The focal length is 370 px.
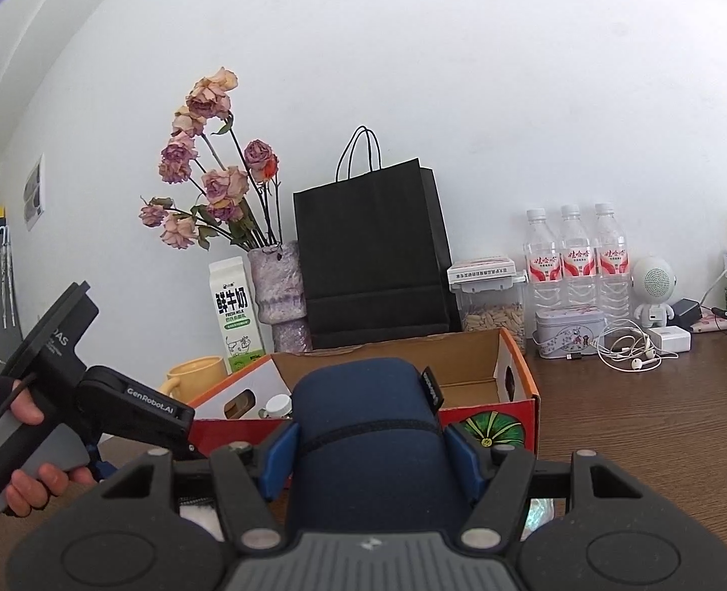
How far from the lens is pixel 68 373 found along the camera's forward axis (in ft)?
0.660

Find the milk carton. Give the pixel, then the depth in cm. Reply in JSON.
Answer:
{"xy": [235, 318], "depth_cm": 69.0}

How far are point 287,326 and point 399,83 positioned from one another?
53.5cm

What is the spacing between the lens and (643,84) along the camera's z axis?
47.4 cm

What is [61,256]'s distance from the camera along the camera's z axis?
133.2 centimetres

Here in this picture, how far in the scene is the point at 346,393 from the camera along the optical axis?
0.129 metres

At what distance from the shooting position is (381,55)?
2.194ft

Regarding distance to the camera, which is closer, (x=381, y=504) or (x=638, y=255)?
(x=381, y=504)

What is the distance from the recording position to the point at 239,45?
31.39 inches

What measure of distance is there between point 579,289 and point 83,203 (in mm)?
1678

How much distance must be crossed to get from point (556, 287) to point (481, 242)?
159 mm

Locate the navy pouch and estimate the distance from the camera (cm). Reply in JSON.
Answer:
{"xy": [368, 429], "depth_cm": 11.1}

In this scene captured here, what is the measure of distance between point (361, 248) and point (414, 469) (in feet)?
1.808

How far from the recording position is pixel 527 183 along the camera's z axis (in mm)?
605

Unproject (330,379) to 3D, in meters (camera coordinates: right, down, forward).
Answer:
(-0.012, 0.031, 0.138)

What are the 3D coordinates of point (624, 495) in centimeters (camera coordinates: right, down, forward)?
(6.0, 4.3, 6.0)

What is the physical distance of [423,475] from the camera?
0.096 meters

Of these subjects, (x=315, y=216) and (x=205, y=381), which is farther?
(x=315, y=216)

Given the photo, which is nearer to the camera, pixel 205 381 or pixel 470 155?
pixel 205 381
